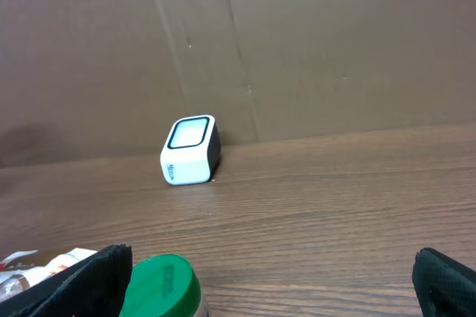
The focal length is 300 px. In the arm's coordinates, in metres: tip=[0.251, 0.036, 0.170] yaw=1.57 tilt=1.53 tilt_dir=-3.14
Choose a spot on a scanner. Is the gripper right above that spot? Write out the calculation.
Scanner: at (189, 150)
Where the gripper would land: below the image
Offset right in the image ≈ -0.172 m
Offset up in the image ≈ 0.395 m
Image right, in the arm's axes = (cos(yaw), sin(yaw)) = (cos(1.57), sin(1.57)) = (0.001, 1.000)
Image up, in the arm's axes = (-sin(yaw), cos(yaw)) = (-1.000, 0.001)
Move = offset right * image right + offset up * image up = -0.172 * (0.001, 1.000) + 0.395 * (-1.000, 0.001) = (-0.395, -0.172) m
Goal = tip + move = (0.251, 0.036) + (-0.395, -0.172) = (-0.144, -0.136) m
Length of the move = sqrt((-0.395)^2 + (-0.172)^2) = 0.431 m
Lined up (within 0.02 m)? 0.431 >= 0.02, so no
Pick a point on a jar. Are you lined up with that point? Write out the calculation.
Jar: at (162, 287)
Where the gripper would land: below the image
Offset right in the image ≈ -0.103 m
Offset up in the image ≈ 0.084 m
Image right, in the arm's axes = (cos(yaw), sin(yaw)) = (cos(1.57), sin(1.57)) = (0.001, 1.000)
Image up, in the arm's axes = (-sin(yaw), cos(yaw)) = (-1.000, 0.001)
Move = offset right * image right + offset up * image up = -0.103 * (0.001, 1.000) + 0.084 * (-1.000, 0.001) = (-0.084, -0.103) m
Goal = tip + move = (0.251, 0.036) + (-0.084, -0.103) = (0.167, -0.067) m
Length of the move = sqrt((-0.084)^2 + (-0.103)^2) = 0.133 m
Lined up (within 0.02 m)? 0.133 >= 0.02, so no
